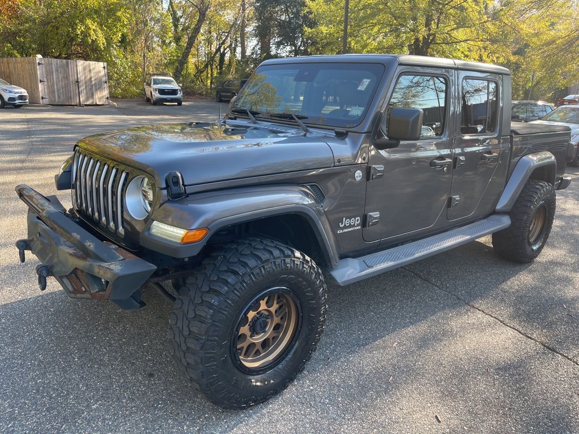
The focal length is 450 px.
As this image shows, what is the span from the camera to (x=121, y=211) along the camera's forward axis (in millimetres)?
2480

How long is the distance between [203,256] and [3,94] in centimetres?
1918

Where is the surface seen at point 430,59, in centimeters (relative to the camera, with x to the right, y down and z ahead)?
(108, -121, 341)

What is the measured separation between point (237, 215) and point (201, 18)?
1298 inches

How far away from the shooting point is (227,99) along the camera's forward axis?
89.6ft

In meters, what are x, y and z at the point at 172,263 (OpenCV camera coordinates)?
(-0.70, 0.28, 2.67)

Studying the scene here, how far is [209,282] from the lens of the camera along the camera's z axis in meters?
2.31

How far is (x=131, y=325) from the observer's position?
3213 millimetres

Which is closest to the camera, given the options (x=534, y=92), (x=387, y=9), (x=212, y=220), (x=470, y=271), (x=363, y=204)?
(x=212, y=220)

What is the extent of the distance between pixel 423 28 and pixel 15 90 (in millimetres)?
16041

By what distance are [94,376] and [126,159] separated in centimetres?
134

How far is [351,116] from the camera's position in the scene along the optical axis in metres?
3.09

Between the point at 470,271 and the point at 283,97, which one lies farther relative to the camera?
the point at 470,271

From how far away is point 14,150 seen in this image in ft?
31.0

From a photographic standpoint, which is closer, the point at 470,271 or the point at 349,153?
the point at 349,153

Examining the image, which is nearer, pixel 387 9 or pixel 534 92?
pixel 387 9

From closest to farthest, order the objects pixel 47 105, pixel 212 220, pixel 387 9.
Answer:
1. pixel 212 220
2. pixel 387 9
3. pixel 47 105

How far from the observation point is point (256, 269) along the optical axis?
236cm

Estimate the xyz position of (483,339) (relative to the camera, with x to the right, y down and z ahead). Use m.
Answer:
(1.47, 0.93, 3.38)

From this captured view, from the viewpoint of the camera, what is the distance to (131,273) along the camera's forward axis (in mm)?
2131

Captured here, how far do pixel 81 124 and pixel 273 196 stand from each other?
14252 mm

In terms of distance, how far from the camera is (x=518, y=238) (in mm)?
4504

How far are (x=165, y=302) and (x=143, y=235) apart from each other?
139 centimetres
